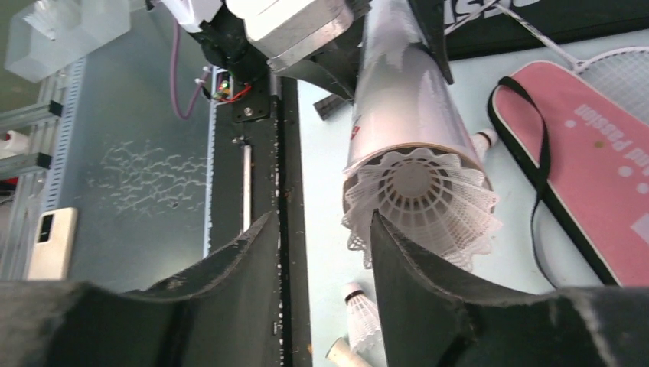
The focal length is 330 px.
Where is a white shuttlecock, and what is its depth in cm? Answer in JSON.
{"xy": [426, 193], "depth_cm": 16.6}
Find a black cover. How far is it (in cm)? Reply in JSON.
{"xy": [573, 21], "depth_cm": 45.6}
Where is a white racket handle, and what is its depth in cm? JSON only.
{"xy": [542, 37], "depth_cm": 45.9}
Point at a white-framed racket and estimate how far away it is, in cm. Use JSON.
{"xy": [614, 72], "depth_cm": 42.4}
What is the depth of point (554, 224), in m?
0.40
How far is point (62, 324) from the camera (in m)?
0.03
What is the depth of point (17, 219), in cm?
65.4
